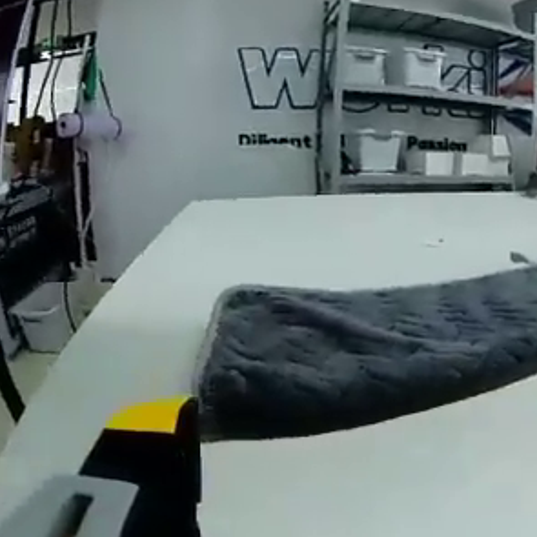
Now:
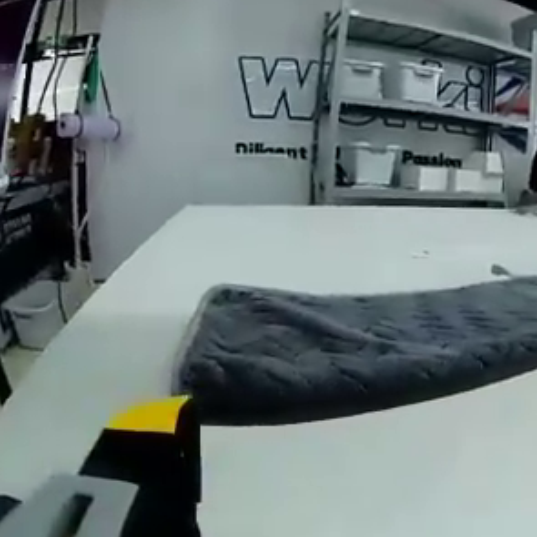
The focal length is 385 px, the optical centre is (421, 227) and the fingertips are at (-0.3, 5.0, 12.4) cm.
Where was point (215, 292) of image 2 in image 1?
[230, 294]
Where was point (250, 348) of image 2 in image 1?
[272, 354]
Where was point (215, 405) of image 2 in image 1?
[239, 419]
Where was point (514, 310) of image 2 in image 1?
out of view
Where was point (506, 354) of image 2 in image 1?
out of view
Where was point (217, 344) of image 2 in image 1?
[237, 351]
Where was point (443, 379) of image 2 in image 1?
[474, 377]
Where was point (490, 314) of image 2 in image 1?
[515, 304]
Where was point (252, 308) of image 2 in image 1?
[270, 309]
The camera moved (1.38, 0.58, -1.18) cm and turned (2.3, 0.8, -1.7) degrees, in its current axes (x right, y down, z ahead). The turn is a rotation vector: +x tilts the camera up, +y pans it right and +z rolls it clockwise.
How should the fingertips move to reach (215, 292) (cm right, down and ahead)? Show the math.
In image 1: (230, 294)
Lens distortion: too large to triangulate
Estimated depth ≈ 30.6 cm
Right of the camera ≈ -18.4 cm
Down from the camera ≈ 5.8 cm
From the fingertips = (right, down, depth) - fingertips = (-18.4, 5.8, 30.6) - (-0.3, 5.0, 12.4) = (-18.1, 0.8, 18.2) cm
Between the fingers? no
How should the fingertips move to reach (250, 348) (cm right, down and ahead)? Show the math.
In image 1: (272, 354)
Lens distortion: too large to triangulate
Estimated depth ≈ 23.4 cm
Right of the camera ≈ -11.6 cm
Down from the camera ≈ 8.2 cm
From the fingertips = (right, down, depth) - fingertips = (-11.6, 8.2, 23.4) - (-0.3, 5.0, 12.4) = (-11.3, 3.2, 11.0) cm
Between the fingers? no
